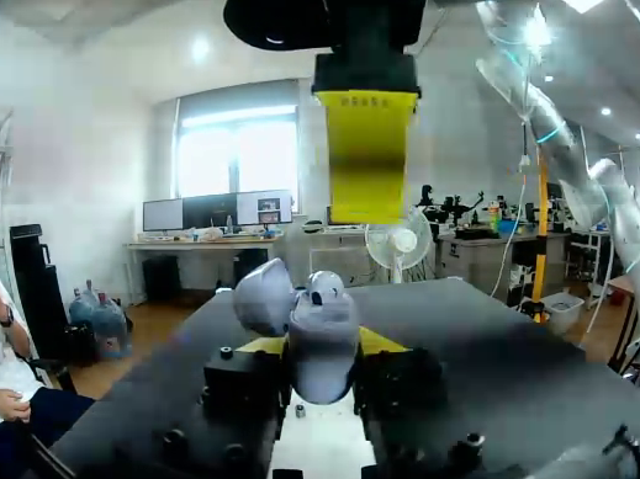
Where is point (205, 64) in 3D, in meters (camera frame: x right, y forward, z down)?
(-1.217, 2.080, -1.830)

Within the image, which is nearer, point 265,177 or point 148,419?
point 148,419

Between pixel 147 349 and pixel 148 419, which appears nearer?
pixel 148 419

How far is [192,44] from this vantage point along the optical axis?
5.655ft

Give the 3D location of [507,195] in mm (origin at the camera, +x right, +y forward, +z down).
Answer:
(2348, 2602, -533)

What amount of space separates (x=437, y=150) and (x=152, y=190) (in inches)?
137.86

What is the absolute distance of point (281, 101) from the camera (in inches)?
105.92

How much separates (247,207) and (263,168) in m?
0.612

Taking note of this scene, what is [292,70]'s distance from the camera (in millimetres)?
2445

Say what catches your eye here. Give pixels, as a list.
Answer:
- case (312, 325)

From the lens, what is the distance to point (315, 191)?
9.193ft

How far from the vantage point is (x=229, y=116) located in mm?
2766

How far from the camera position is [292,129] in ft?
9.217

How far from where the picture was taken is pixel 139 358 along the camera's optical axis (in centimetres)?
136.4

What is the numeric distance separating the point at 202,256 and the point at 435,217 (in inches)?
97.55

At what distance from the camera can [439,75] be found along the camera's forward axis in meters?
2.458

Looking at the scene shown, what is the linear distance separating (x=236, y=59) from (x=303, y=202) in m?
1.758

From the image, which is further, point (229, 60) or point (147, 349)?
point (229, 60)
